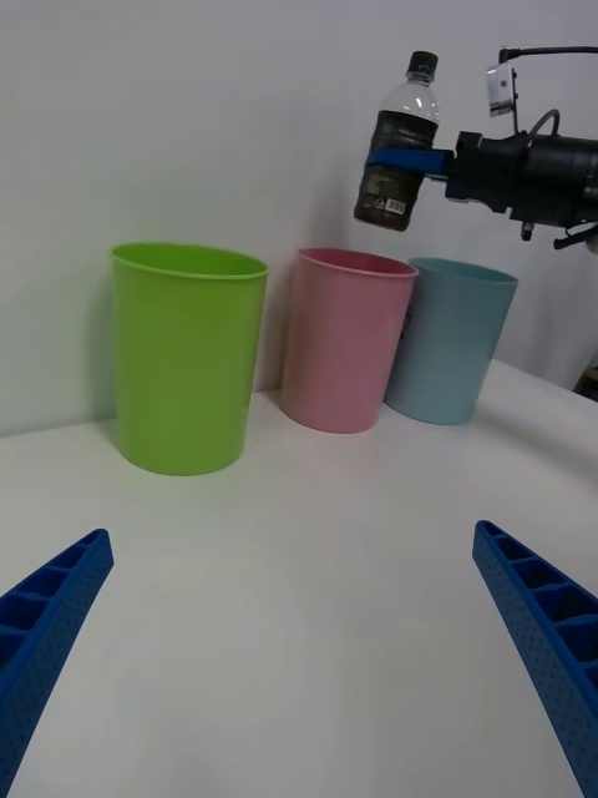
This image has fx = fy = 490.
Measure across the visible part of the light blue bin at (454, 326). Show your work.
Actual size: about 23.9 cm
Opposite edges: (431, 421), (465, 263)
Apparent size = sqrt((465 - 431)^2 + (421 - 263)^2) = 162 px
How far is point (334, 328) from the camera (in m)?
0.561
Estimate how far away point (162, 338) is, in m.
0.441
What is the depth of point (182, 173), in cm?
52.0
